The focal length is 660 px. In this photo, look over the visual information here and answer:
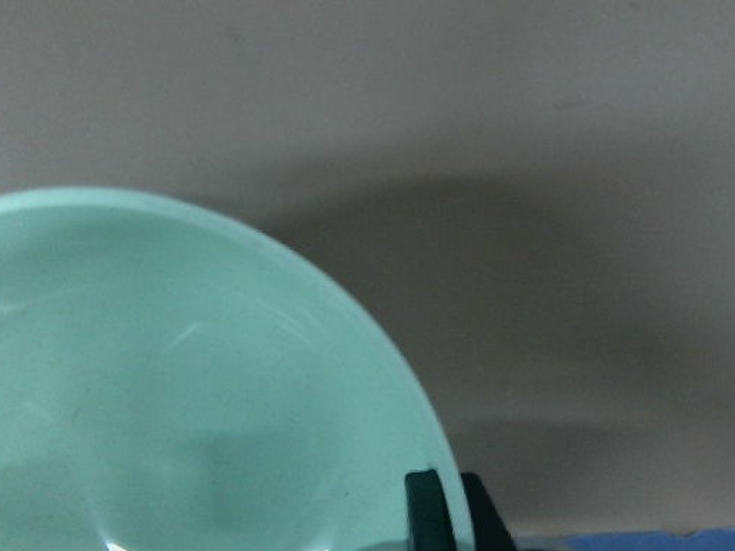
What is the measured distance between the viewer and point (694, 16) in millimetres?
169

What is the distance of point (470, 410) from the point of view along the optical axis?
0.611 ft

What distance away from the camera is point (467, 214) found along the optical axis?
180 mm

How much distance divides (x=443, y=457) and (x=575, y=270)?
0.215ft

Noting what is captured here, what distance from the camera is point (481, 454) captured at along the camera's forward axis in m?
0.188

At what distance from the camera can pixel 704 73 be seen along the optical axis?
0.171 m

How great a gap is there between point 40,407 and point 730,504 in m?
0.194

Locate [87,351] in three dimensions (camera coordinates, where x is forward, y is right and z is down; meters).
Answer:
(0.181, -0.075, 0.021)

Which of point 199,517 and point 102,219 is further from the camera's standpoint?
point 199,517

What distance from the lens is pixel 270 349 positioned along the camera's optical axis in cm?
18.1

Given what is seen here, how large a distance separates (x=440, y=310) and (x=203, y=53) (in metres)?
0.094

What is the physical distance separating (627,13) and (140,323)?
152 mm

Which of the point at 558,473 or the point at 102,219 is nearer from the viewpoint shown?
the point at 102,219

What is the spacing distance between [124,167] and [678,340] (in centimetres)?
16.0

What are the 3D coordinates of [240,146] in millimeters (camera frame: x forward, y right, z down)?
(182, -34, -35)

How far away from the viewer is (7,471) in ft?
0.606

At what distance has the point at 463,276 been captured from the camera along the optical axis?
18.2cm

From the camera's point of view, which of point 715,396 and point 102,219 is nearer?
point 102,219

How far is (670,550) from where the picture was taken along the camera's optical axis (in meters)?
0.187

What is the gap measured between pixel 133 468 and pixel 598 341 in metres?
0.135

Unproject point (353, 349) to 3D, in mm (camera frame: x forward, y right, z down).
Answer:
(177, -4, 20)
